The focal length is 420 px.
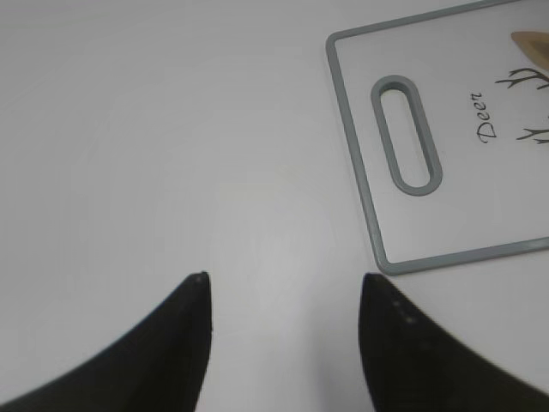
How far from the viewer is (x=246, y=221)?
14.12 inches

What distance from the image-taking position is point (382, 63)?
1.241 feet

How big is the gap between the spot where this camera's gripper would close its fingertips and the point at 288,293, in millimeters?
223

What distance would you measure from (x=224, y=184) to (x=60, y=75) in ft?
0.688

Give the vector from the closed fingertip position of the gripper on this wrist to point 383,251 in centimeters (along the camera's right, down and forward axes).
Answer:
(8.2, 1.3, 21.1)

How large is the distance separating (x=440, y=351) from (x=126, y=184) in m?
0.347

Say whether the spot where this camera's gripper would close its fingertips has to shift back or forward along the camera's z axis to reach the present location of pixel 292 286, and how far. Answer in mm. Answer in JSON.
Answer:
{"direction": "forward", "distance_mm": 219}

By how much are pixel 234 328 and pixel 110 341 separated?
10.3 cm

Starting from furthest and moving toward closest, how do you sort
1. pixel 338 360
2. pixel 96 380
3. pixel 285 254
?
pixel 285 254, pixel 338 360, pixel 96 380

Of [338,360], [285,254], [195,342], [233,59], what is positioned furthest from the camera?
[233,59]

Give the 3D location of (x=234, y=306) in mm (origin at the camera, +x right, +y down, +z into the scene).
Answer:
(-34, 92, 340)

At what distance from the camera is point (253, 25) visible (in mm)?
413

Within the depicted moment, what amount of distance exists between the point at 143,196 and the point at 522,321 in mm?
320

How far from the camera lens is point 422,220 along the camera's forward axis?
1.098 feet

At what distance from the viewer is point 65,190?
1.270 feet

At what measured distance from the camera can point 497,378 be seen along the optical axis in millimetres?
70

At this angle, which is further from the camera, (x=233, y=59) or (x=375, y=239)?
(x=233, y=59)

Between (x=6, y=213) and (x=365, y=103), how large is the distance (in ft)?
1.113

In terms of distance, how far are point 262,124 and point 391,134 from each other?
0.114m

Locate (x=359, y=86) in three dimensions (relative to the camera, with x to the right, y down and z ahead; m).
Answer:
(0.074, -0.095, 0.375)

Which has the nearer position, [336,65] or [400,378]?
[400,378]

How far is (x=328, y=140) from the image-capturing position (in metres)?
0.370

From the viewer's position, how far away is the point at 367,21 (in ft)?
1.308

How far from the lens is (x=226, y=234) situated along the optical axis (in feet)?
1.173

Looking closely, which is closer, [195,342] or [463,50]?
[195,342]

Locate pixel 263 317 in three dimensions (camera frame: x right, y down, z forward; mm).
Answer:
(-10, 98, 335)

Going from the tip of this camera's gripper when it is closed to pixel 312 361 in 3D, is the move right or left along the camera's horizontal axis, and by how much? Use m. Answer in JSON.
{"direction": "right", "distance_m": 0.025}
